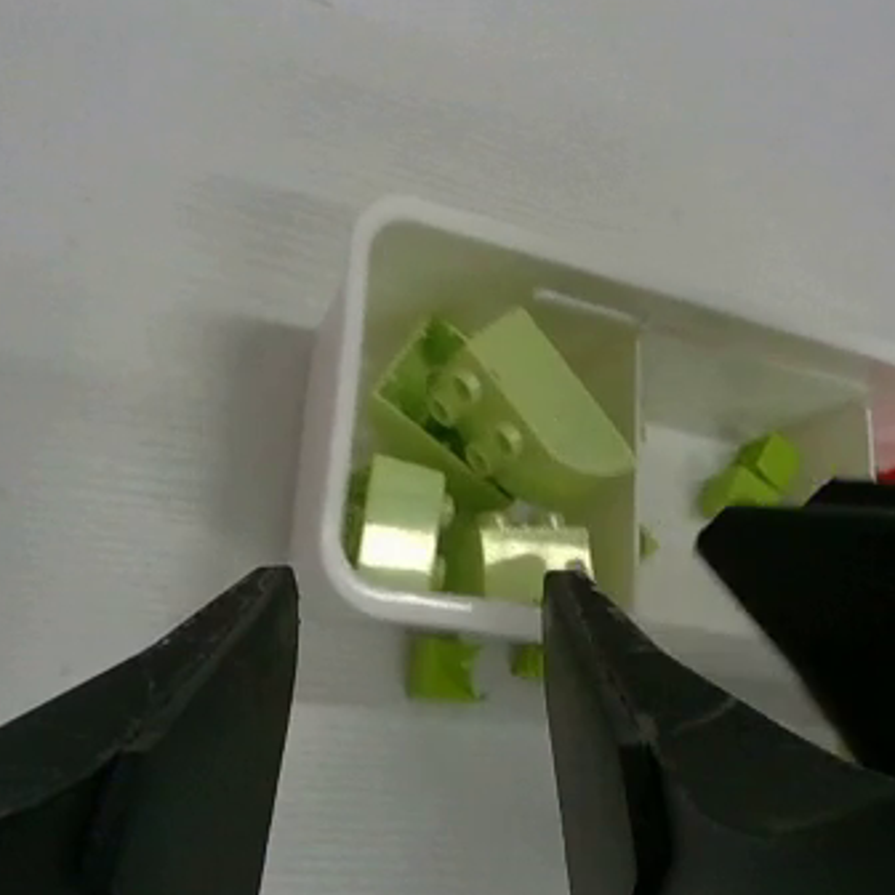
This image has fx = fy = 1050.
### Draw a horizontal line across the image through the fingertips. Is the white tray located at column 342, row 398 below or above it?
above

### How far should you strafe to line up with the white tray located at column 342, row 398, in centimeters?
2.2 centimeters left

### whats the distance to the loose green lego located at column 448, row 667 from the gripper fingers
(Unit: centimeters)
12.9 centimeters

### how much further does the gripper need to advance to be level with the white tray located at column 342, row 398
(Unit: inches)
2.8 inches

